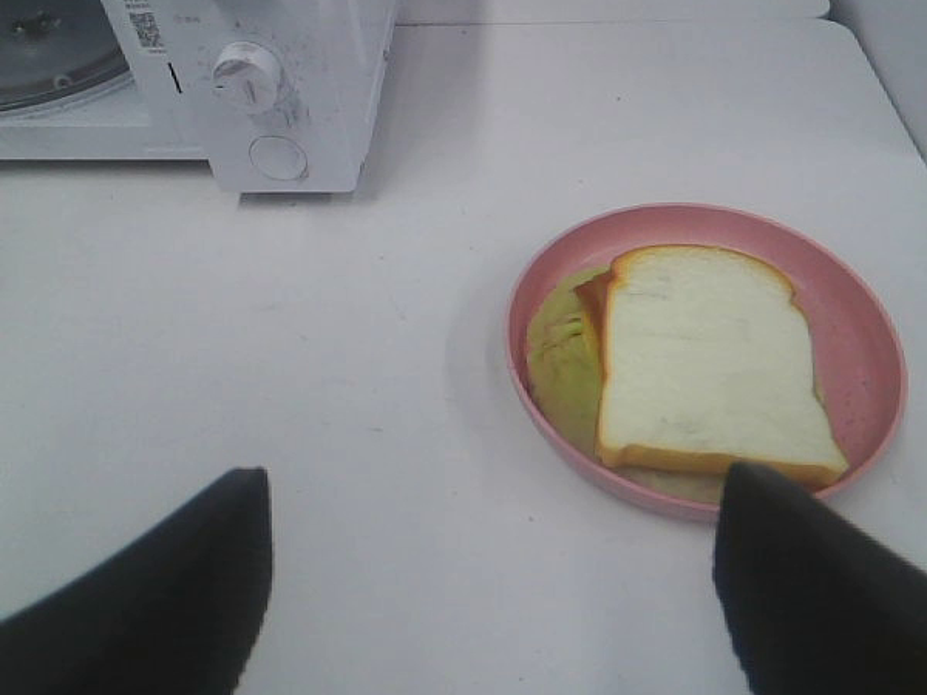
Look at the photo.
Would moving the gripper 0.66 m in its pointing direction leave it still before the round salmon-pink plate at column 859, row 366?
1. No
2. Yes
1
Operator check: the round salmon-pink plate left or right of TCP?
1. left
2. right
2
